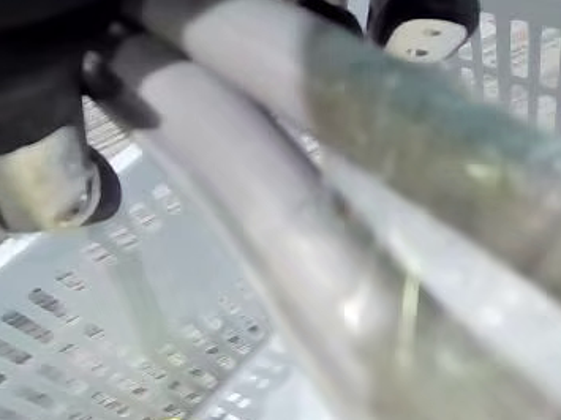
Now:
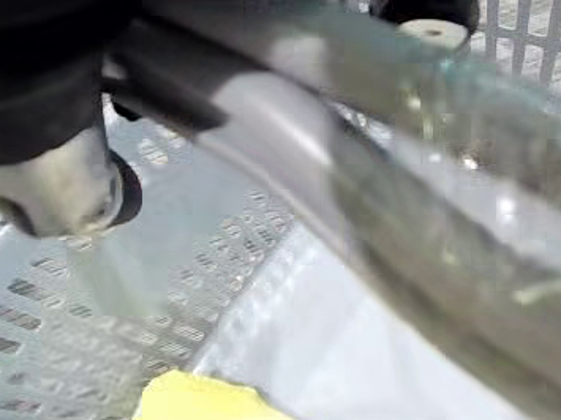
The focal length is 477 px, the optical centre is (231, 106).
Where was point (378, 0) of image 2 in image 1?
on the gripper
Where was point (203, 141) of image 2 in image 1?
moved
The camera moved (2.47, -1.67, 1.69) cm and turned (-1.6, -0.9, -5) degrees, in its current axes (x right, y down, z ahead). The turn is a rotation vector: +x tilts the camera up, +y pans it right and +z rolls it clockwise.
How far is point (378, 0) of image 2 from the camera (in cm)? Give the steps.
In image 1: it moves with the camera, so can't triangulate
Depth ≈ 12.5 cm
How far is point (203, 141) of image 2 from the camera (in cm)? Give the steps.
In image 1: it moved, so can't triangulate
Depth ≈ 8.8 cm
